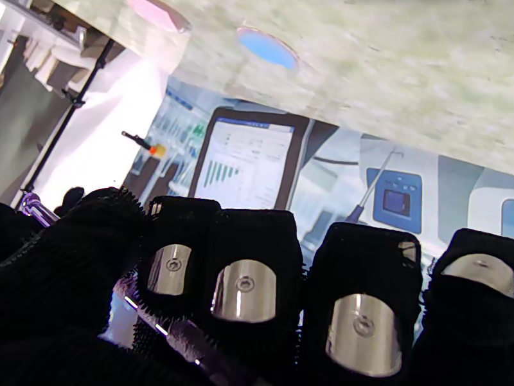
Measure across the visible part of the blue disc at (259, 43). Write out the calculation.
Real size ~ 8.8 cm
Edges: (236, 32), (298, 63)
Apparent size = sqrt((298 - 236)**2 + (63 - 32)**2) = 69 px
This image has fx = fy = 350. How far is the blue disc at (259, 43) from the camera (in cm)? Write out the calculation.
Depth = focal length * real size / apparent size = 350 * 8.8 / 69 = 44.6 cm
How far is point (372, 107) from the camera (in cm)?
48.2
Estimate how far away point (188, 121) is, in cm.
110.6
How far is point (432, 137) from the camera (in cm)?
48.7
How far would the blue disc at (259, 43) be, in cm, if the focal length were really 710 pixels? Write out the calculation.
Depth = focal length * real size / apparent size = 710 * 8.8 / 69 = 90.6 cm
